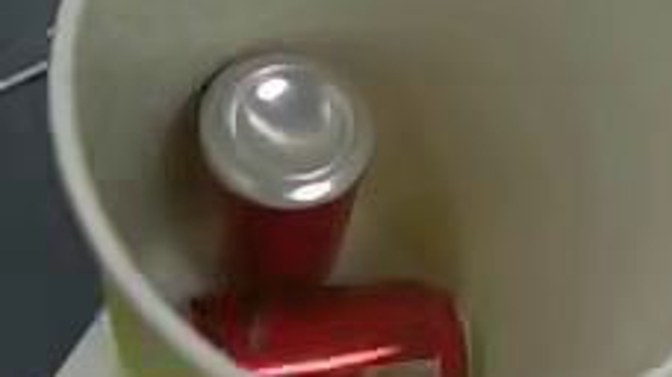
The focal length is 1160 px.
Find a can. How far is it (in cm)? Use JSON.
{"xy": [287, 160], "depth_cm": 41.5}
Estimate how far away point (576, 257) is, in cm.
42.9
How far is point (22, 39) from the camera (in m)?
1.385
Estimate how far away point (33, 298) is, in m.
1.280
